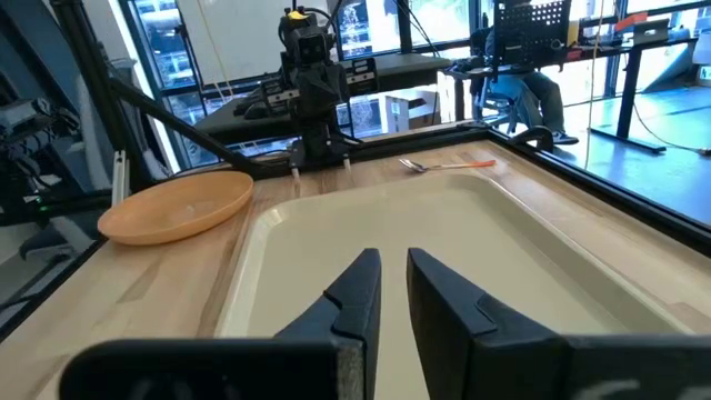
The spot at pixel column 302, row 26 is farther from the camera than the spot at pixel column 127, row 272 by 10.0 cm.
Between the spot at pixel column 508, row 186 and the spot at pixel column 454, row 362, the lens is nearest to the spot at pixel column 454, row 362.
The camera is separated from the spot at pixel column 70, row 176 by 77.1 cm.
